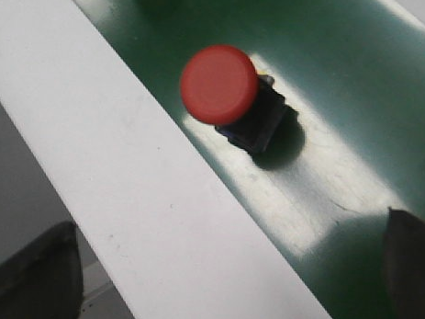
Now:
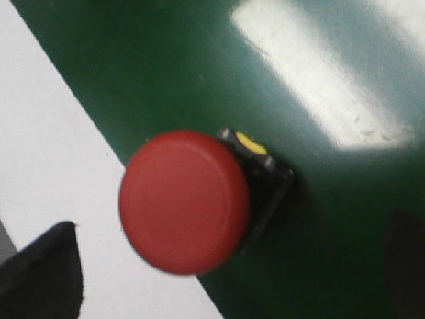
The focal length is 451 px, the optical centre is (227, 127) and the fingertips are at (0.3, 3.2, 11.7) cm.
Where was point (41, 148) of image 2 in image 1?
[104, 149]
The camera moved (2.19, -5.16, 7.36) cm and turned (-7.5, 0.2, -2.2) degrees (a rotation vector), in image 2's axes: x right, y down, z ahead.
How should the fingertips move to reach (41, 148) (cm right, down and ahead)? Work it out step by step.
Same point in image 1: (104, 149)
Lens distortion: small
Without the rotation = (104, 149) rotated by (7.5, -0.2, 2.2) degrees = (102, 85)
Disparity in y = 85 − 148 = -63 px
Pixels from centre = 85 − 127 = -42 px
Depth = (focal length × move down − pixels from centre × move ahead) ÷ disparity = (451 × (-5.16) − (-42) × 7.36) ÷ (-63) = (-2327.16 − (-309.12)) ÷ (-63) = -2018.04 ÷ (-63) = 32.0 cm
Right of the camera = (x − centre x) × depth ÷ focal length = (41 − 227) × 32.0 ÷ 451 = -13.2 cm
Down from the camera = (y − centre y) × depth ÷ focal length = (148 − 127) × 32.0 ÷ 451 = 1.5 cm
From the fingertips = (right, down, depth) − fingertips = (-13.2, 1.5, 32.0) − (0.3, 3.2, 11.7) = (-13.5, -1.7, 20.3) cm
Between the fingers? no
